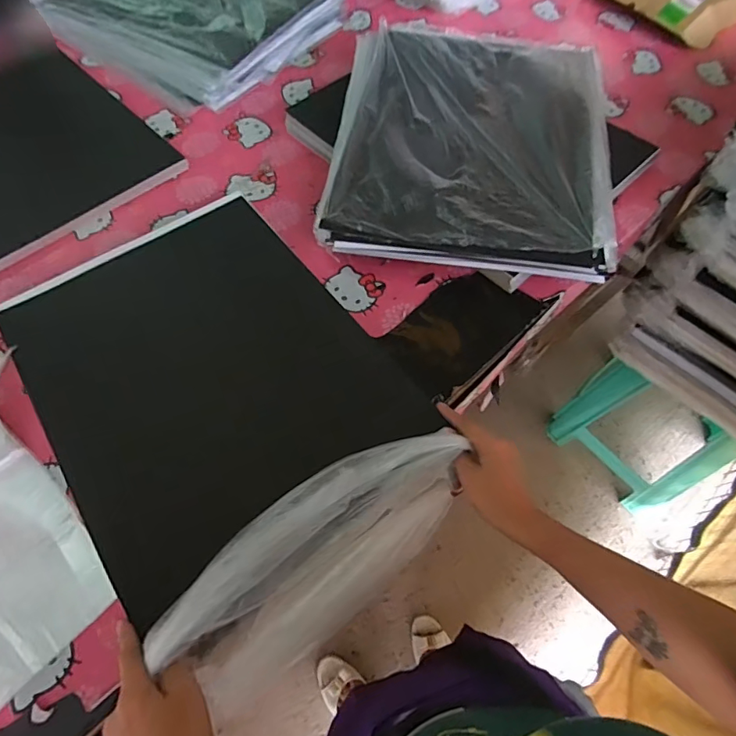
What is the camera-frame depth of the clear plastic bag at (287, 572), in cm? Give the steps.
Edges: (159, 671), (436, 431)
Physical span parallel to the image plane ≈ 36.1 cm
Apparent span = √((436 − 159)² + (671 − 431)²) = 367 px
Focal length ≈ 480 px
Depth = focal length × physical span / apparent span = 480 × 36.1 / 367 = 47.2 cm
